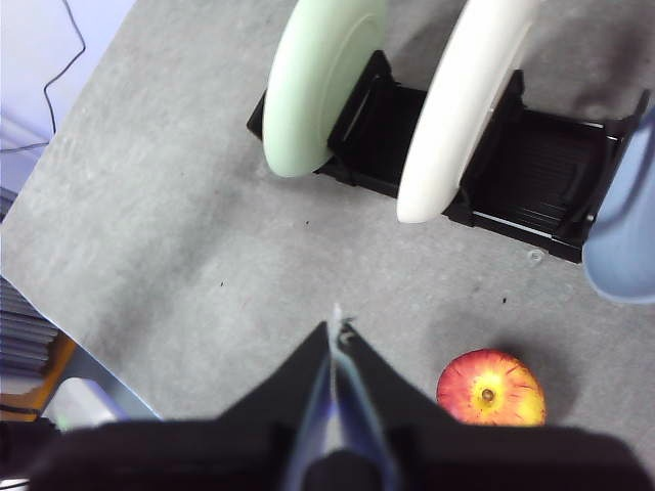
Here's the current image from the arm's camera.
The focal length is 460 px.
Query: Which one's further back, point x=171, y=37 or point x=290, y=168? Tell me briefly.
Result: It would be point x=171, y=37.
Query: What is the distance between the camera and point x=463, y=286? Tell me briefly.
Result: The camera is 402 millimetres from point x=463, y=286.
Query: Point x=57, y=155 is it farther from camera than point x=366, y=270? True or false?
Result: True.
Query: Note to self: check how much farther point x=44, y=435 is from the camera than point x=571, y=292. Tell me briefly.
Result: It's 166 millimetres farther away.
